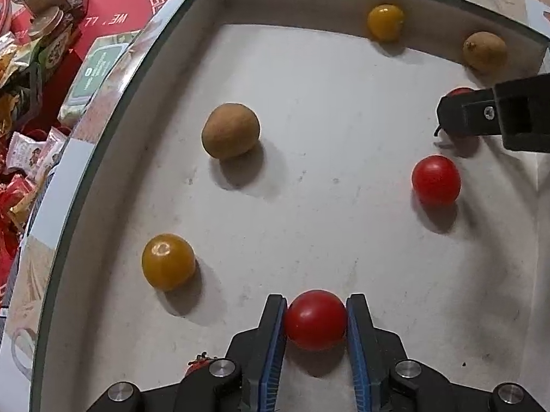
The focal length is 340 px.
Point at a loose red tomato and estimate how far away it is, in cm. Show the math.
Position in the image: (434, 180)
Endpoints: (432, 154), (440, 207)
Span in the image = √((440 − 432)² + (207 − 154)²) = 54 px
True span ≈ 2.2 cm
Distance = focal length × true span / span in the image = 340 × 2.2 / 54 = 13.9 cm
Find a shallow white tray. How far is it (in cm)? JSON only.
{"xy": [429, 4], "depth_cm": 15.7}
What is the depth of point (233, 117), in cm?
13.1
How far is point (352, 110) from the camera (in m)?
0.16
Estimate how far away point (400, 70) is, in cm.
16.8
